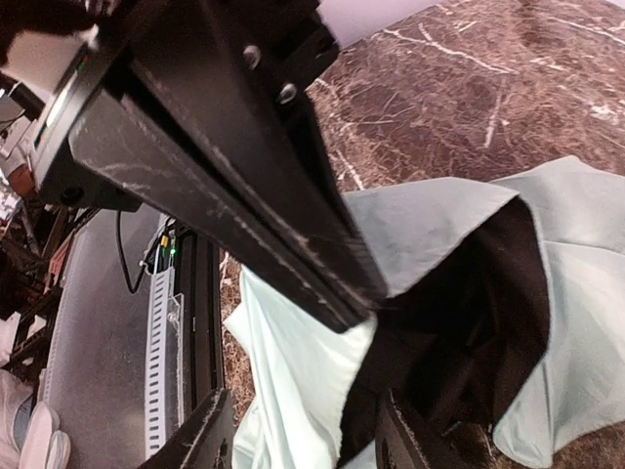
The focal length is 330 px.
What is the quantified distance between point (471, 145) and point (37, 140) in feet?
1.098

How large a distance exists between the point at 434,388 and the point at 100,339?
0.499m

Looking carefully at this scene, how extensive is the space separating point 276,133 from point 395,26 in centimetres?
58.0

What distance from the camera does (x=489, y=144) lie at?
28.4 centimetres

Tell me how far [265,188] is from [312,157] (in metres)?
0.036

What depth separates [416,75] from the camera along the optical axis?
0.394 metres

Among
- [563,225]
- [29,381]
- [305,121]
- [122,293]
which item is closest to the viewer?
[305,121]

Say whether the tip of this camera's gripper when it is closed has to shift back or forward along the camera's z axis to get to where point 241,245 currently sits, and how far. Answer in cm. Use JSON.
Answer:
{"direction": "back", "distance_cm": 2.9}

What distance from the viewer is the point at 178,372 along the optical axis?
1.075 ft

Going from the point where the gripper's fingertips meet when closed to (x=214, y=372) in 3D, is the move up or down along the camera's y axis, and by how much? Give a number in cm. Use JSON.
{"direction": "down", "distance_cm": 8.6}

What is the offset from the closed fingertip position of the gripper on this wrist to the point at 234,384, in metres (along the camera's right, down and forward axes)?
(-0.065, 0.088, 0.196)

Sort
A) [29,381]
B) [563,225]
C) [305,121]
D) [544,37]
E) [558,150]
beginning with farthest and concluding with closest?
1. [29,381]
2. [544,37]
3. [558,150]
4. [563,225]
5. [305,121]

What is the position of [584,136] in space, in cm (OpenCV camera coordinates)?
(26.6, -9.3, 22.9)

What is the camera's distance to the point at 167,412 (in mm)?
306

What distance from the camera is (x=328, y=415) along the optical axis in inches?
3.91

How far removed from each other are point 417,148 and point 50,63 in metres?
0.327

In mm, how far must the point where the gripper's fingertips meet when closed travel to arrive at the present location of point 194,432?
38

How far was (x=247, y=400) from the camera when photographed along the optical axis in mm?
272

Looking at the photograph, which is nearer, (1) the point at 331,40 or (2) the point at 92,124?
(2) the point at 92,124

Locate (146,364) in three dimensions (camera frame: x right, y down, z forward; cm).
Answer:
(-19.3, 16.0, 36.1)

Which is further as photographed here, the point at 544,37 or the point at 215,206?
the point at 544,37

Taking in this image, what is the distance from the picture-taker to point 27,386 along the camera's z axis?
525 millimetres

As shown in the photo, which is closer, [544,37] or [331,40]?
[331,40]

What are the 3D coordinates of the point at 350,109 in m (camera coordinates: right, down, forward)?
(0.062, -0.167, 0.423)

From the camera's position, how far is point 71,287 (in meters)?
0.615

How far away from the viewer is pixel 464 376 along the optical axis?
14.3 cm

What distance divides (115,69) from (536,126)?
34.7cm
